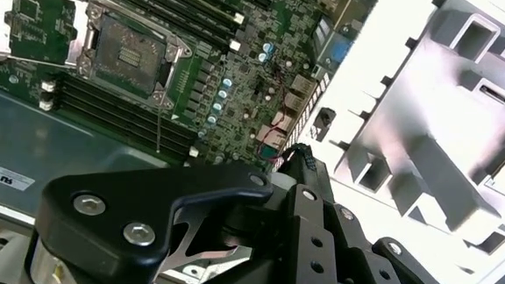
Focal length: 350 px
How far off is the chip near (129, 56) from whoever took this picture? Give it in inches.
Answer:
About 12.6 in
Do you know how wide the chip near (129, 56) is? Give it in inches.
Answer:
About 2.3 in
